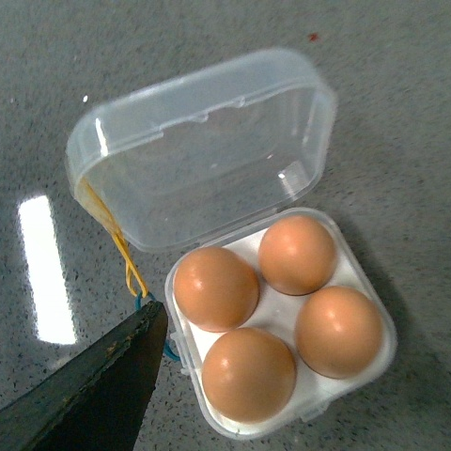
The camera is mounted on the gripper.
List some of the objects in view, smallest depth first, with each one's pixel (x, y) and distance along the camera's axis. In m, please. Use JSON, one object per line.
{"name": "brown egg", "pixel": [249, 374], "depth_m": 0.154}
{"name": "brown egg", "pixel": [338, 330], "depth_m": 0.159}
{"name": "brown egg", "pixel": [215, 288], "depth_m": 0.171}
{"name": "brown egg", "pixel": [298, 256], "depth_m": 0.177}

